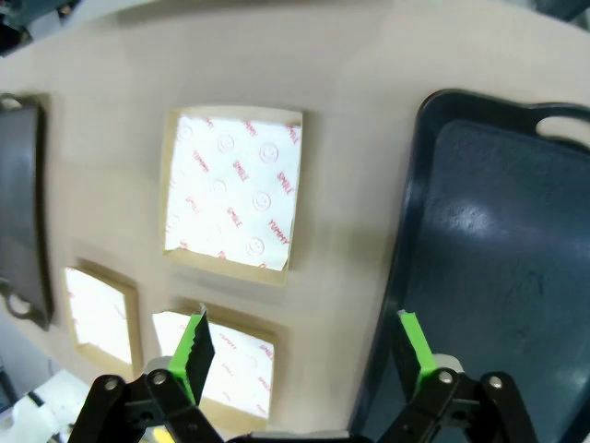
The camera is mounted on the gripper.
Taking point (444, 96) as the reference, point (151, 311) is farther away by 0.152m.
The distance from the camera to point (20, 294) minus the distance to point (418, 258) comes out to 0.222m.
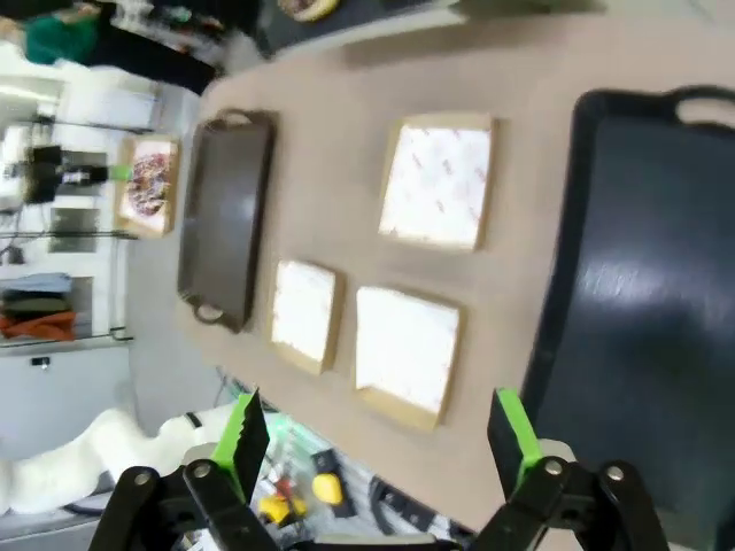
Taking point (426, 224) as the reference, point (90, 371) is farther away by 2.903m.
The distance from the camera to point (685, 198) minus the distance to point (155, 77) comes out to -1.932m.
